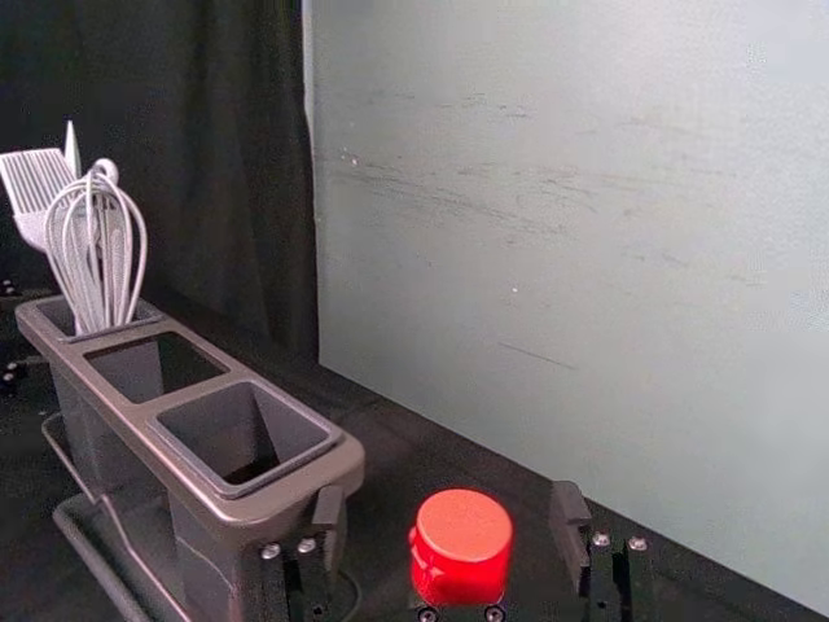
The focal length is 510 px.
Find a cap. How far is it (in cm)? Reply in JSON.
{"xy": [463, 546], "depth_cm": 14.7}
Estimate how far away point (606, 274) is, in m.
0.659
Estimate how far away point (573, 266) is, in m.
0.685
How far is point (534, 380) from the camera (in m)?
0.773
